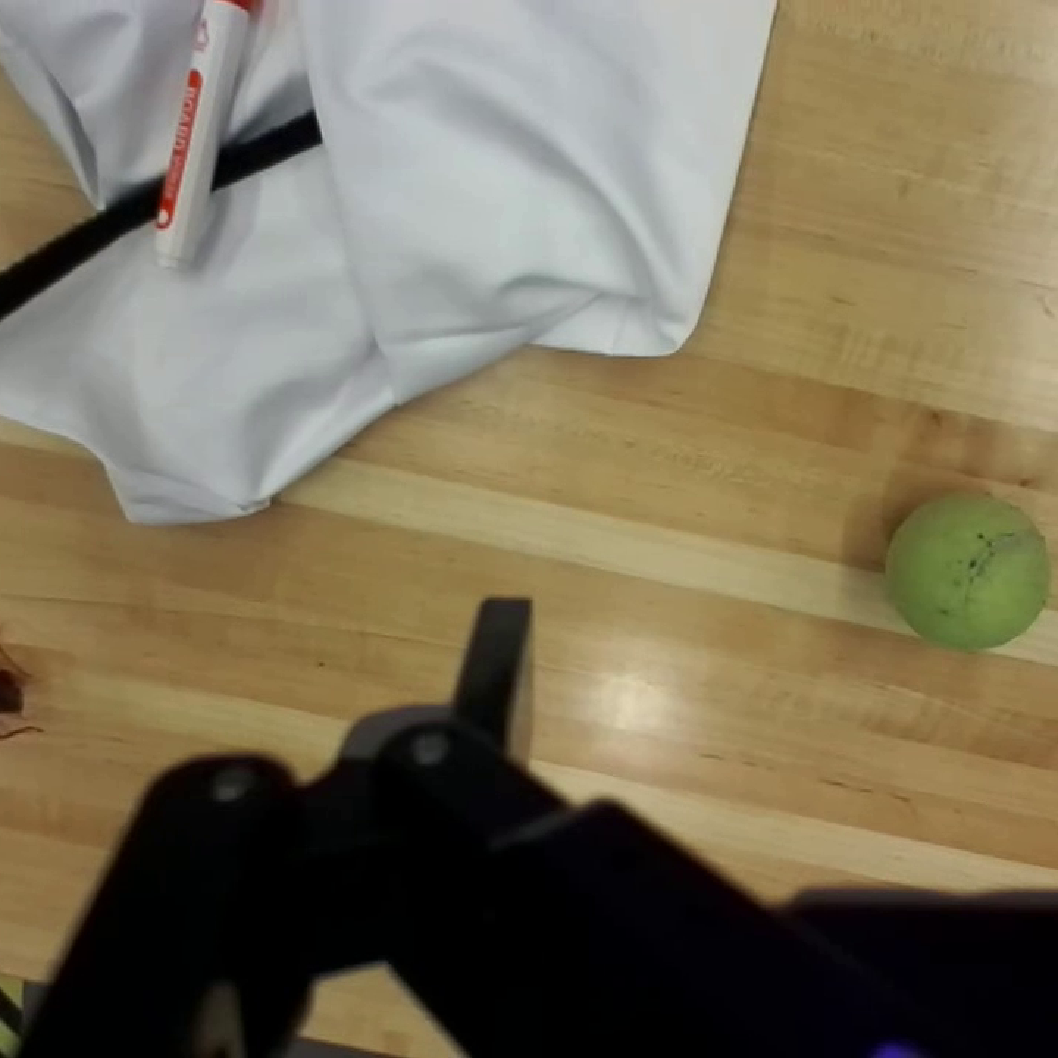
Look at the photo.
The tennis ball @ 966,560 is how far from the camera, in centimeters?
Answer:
It's 42.2 centimeters away.
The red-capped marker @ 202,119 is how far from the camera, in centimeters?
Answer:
It's 40.0 centimeters away.
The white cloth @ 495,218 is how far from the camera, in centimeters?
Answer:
It's 40.8 centimeters away.
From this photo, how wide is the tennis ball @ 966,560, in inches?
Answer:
Around 2.5 inches across.
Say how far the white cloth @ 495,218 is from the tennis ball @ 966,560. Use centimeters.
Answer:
Around 22.4 centimeters.
